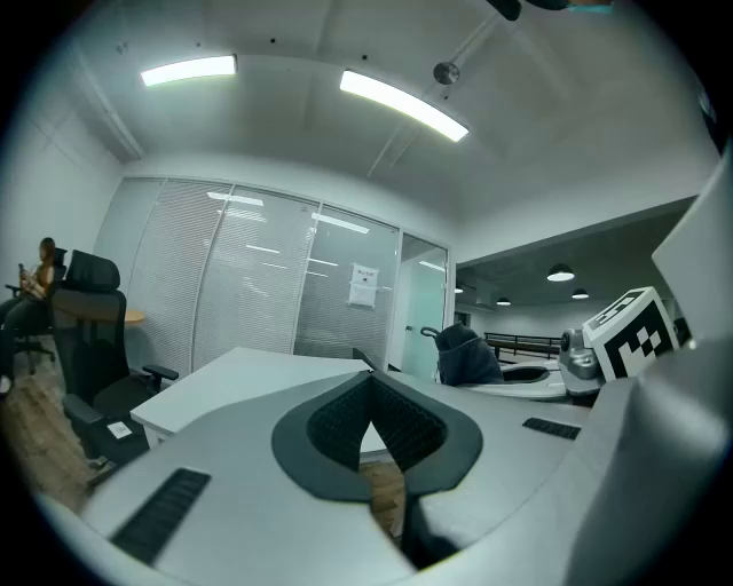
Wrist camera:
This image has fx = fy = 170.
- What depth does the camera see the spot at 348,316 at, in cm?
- 204.8 centimetres.
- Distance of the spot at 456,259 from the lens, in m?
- The camera is 2.959 metres from the spot at 456,259.
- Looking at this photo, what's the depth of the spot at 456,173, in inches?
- Depth: 110.0 inches.
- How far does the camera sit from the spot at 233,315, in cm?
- Around 152.6 centimetres.
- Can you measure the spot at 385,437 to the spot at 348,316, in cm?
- Estimated: 199.3 centimetres.
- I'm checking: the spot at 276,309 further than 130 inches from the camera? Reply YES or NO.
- NO
